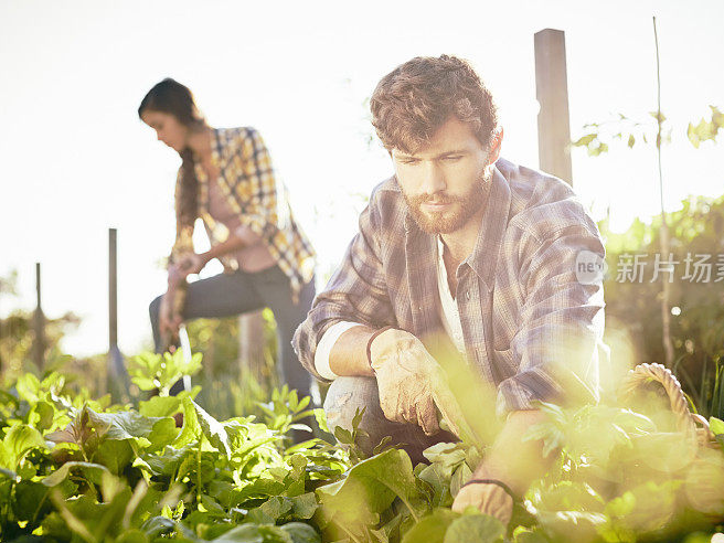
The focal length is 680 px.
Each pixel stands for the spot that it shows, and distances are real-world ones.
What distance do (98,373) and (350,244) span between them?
19.5 ft

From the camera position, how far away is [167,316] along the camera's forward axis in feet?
10.4

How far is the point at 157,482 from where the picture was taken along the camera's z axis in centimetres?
118

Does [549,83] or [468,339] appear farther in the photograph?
[549,83]

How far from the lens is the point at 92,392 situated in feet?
20.6

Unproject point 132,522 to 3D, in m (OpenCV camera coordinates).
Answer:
(-0.30, 0.33, 0.91)

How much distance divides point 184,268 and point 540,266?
2.11 meters

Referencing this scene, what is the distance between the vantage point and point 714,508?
78 centimetres

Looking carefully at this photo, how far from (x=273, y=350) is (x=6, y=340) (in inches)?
172

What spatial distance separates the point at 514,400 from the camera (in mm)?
1056

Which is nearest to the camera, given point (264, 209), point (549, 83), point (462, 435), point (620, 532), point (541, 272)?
point (620, 532)

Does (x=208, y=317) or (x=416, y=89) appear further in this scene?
(x=208, y=317)

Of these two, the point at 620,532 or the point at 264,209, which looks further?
the point at 264,209

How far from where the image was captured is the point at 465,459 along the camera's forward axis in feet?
3.24

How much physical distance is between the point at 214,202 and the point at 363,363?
2.02 m

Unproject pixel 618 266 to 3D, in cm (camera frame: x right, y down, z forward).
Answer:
(119, -2, 312)

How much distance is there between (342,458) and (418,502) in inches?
10.8

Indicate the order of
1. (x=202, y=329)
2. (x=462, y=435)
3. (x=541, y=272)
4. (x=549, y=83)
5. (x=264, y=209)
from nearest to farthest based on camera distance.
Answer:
(x=462, y=435) → (x=541, y=272) → (x=549, y=83) → (x=264, y=209) → (x=202, y=329)

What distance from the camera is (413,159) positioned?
1500mm

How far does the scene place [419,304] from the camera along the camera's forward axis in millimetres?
1742

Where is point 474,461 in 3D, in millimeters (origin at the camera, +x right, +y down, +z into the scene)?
(161, 274, 974)

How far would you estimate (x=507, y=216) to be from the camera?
5.16 ft

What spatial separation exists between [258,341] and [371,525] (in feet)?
18.8
